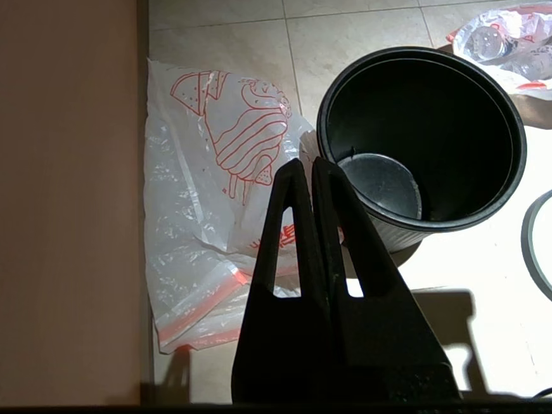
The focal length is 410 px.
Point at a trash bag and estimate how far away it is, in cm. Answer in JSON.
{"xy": [224, 129], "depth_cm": 64.4}
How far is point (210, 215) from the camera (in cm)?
63.7
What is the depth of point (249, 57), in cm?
88.5
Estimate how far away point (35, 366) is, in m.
0.284
